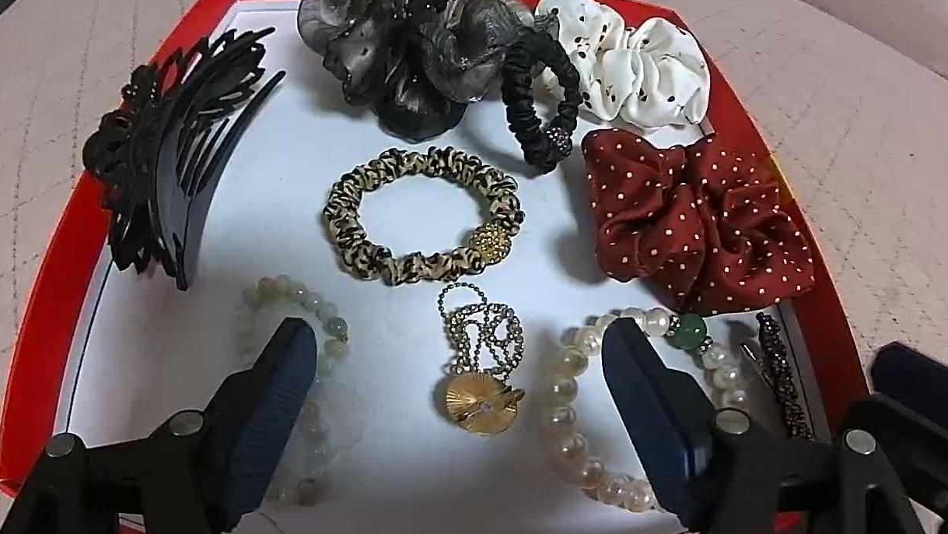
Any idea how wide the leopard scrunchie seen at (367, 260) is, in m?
0.065 m
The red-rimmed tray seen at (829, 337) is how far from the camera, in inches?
5.1 in
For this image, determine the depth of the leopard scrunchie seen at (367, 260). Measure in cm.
14.6 cm
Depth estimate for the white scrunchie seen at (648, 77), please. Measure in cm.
19.8 cm
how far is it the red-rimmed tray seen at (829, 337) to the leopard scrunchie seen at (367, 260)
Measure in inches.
6.6 in
